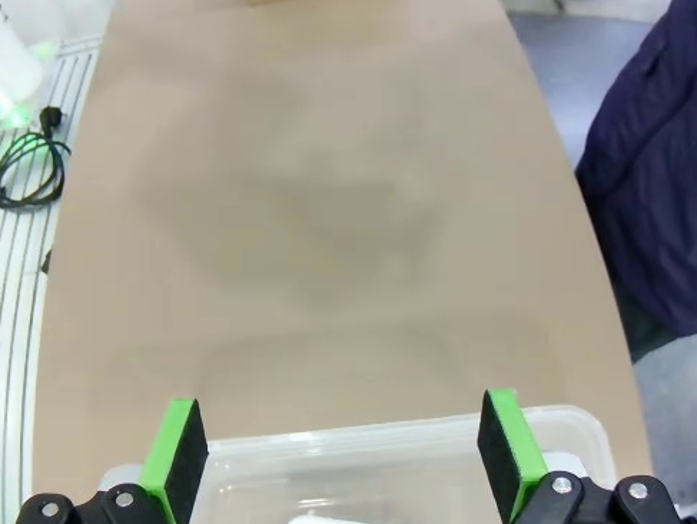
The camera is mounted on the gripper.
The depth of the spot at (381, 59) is 63.6 cm.
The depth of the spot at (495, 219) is 53.1 cm.
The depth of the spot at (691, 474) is 120.8 cm.
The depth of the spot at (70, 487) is 41.3 cm.
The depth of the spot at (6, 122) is 77.7 cm.
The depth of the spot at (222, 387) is 45.9 cm.
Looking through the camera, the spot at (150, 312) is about 49.1 cm away.
